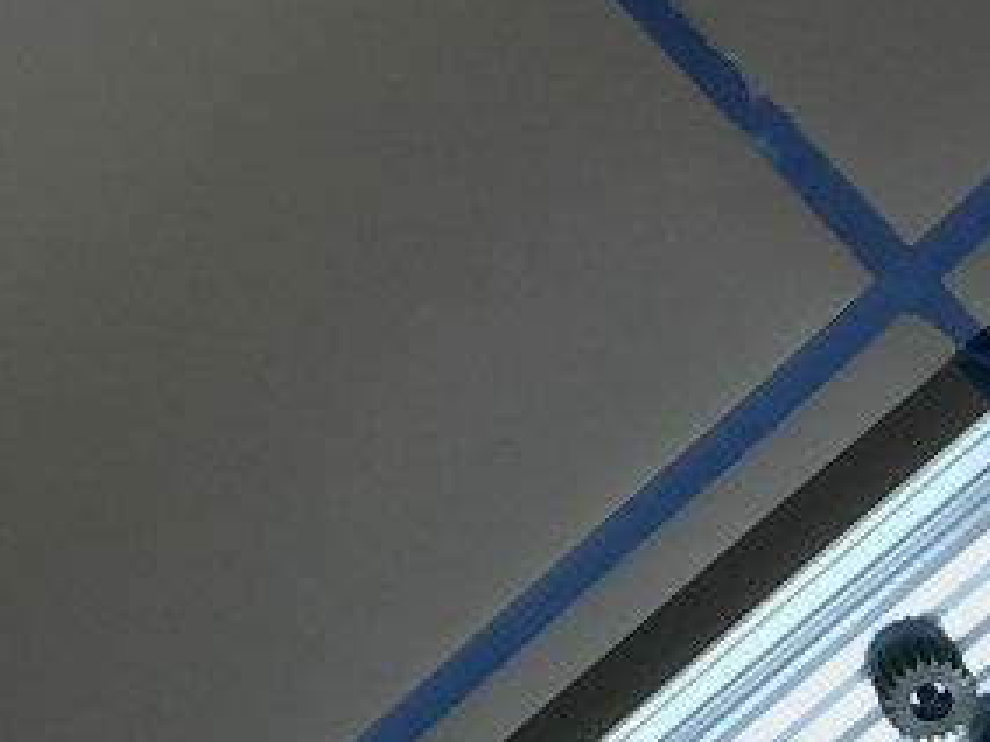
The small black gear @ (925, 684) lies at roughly 36.6 centimeters from the camera.
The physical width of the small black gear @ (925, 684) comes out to 2.0 centimeters.
